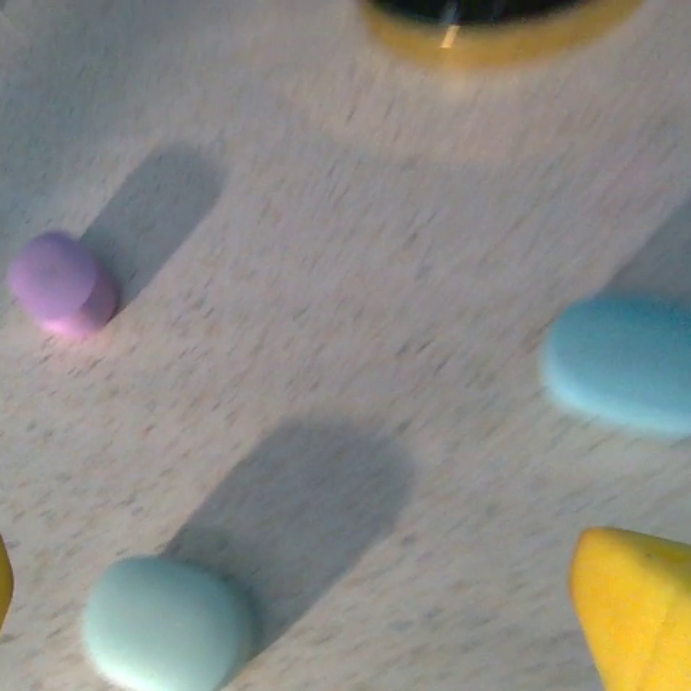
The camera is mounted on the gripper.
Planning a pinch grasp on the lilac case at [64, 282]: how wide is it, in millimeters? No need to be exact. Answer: The estimated width of the lilac case at [64, 282] is 57 millimetres.
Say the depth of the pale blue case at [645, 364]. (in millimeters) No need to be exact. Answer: The range from the camera to the pale blue case at [645, 364] is 172 millimetres.
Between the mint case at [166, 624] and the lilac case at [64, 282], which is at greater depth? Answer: Depth comparison of the mint case at [166, 624] and the lilac case at [64, 282]: the farther is the lilac case.
